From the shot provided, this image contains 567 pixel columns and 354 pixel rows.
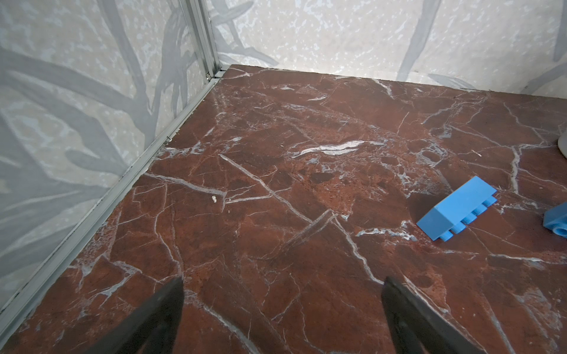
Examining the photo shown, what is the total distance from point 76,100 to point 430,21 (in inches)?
19.86

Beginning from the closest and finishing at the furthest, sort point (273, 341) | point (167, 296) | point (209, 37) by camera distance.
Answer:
point (167, 296), point (273, 341), point (209, 37)

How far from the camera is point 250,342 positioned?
0.468 ft

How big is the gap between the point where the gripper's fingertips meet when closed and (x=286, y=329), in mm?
76

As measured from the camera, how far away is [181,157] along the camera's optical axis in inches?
9.93

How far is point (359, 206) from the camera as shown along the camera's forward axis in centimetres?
20.7

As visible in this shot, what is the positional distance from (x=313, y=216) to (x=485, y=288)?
0.147m

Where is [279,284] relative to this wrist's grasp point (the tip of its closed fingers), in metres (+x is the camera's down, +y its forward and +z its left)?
(0.033, 0.071, 0.001)

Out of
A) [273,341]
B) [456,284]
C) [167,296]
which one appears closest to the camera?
[167,296]

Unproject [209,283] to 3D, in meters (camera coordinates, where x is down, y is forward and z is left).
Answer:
(0.084, 0.166, 0.061)

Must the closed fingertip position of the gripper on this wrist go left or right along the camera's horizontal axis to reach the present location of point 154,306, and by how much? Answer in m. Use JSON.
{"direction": "left", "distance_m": 0.047}

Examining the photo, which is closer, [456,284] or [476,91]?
[456,284]

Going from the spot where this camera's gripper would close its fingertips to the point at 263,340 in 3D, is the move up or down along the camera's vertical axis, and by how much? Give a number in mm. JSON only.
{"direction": "down", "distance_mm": 60}

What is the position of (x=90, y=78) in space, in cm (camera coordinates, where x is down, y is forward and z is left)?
(-11.2, 24.2, 23.4)

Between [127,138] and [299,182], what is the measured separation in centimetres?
26.8

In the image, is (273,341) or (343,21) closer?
(273,341)

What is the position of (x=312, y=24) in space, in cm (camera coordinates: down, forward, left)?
(-25.3, 35.5, -5.4)

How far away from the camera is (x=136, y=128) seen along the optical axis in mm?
309

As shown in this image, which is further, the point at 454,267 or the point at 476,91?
the point at 476,91

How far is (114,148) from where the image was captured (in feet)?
0.920

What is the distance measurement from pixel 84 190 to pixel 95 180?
0.017 meters

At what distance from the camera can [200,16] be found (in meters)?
0.361

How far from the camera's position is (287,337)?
144mm

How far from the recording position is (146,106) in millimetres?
321

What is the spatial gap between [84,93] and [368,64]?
438 mm

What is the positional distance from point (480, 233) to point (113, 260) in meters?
0.340

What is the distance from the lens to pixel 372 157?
24.8 cm
